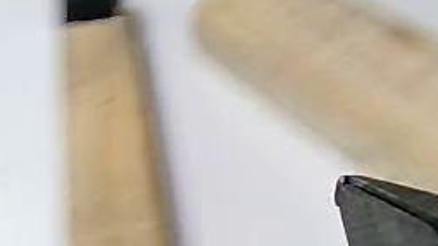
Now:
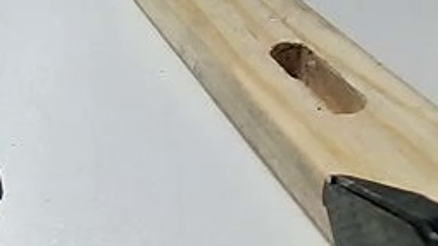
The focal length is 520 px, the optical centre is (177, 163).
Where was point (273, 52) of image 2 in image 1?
out of view
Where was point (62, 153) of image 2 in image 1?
out of view
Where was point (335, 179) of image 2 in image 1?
on the gripper
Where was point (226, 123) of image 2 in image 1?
out of view
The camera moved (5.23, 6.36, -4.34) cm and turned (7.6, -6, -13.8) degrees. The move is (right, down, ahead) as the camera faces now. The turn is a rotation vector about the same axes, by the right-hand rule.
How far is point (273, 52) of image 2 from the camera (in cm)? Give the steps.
Same point in image 1: out of view, so can't triangulate
Depth ≈ 14.3 cm
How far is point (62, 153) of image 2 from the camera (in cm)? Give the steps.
Same point in image 1: out of view, so can't triangulate
Depth ≈ 14.6 cm
